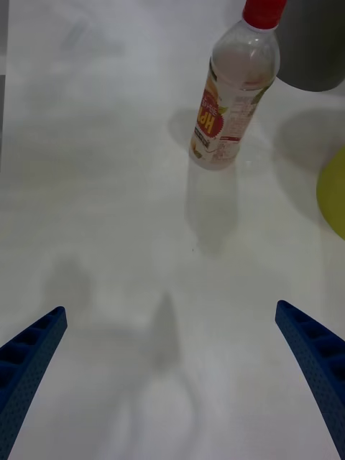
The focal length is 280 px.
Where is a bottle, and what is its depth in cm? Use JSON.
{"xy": [242, 66], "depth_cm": 25.2}
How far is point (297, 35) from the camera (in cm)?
40.8
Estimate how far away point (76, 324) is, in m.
0.31
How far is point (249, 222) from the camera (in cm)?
37.5
